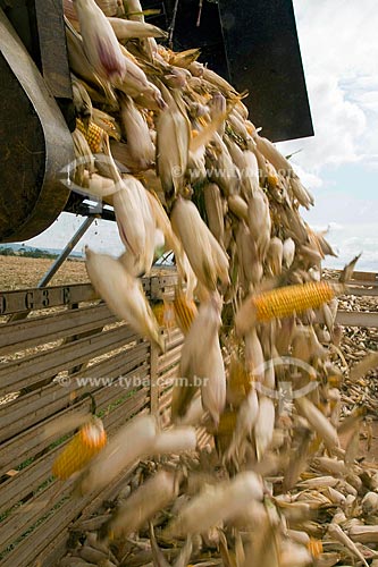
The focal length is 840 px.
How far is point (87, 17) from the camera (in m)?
1.231
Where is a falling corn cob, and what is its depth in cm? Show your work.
Position in the image: (284, 303)
Edge pixels: (236, 318), (342, 286)
Apparent size = sqrt((342 - 236)**2 + (318 - 286)**2) = 111 px
True size ~ 19.0 cm
Depth = focal length * true size / apparent size = 840 * 19.0 / 111 = 143.8 cm
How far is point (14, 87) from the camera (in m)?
1.038
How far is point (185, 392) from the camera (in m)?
1.296
